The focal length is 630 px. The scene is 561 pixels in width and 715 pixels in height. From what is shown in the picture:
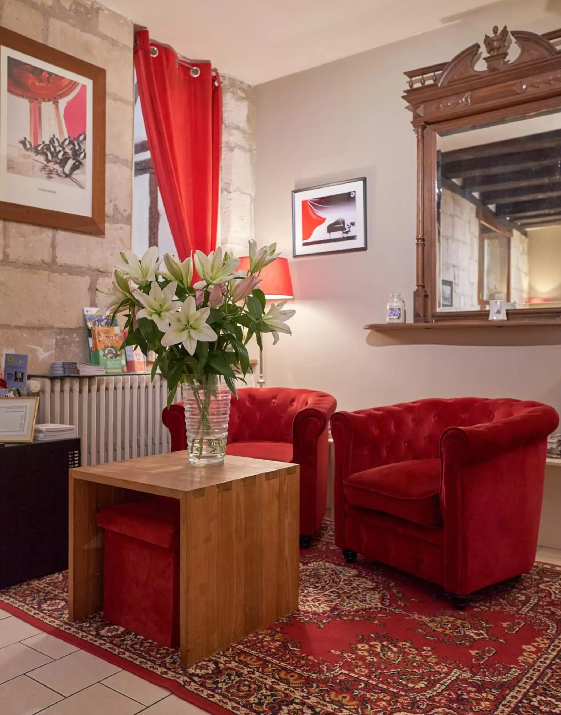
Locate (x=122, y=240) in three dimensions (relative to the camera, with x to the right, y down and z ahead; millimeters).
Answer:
(-1026, -759, 4073)

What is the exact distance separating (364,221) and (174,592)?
2972mm

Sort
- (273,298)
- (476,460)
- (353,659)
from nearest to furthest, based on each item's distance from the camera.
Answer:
(353,659) → (476,460) → (273,298)

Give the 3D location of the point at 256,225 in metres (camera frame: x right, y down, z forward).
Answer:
(-0.19, -1.07, 5.09)

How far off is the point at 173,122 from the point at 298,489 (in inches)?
120

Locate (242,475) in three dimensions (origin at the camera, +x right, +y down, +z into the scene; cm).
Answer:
(-14, 44, 234)

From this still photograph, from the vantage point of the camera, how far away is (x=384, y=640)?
7.58ft

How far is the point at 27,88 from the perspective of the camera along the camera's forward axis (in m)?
3.50

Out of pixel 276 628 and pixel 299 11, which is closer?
pixel 276 628

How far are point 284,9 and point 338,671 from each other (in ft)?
12.1

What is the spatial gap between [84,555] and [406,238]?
283 cm

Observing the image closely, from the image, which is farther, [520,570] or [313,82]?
[313,82]

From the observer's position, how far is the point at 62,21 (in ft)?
12.1

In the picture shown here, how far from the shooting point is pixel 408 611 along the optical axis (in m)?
2.59

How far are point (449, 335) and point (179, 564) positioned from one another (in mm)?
2458

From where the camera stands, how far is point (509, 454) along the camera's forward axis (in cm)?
275

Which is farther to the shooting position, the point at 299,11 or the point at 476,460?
the point at 299,11

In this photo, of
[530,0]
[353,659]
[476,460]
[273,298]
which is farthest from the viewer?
[273,298]

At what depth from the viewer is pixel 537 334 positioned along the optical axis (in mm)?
3656

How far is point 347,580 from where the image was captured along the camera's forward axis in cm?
293

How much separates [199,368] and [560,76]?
2.72 meters

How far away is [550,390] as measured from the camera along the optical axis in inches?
143

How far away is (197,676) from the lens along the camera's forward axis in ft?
6.65
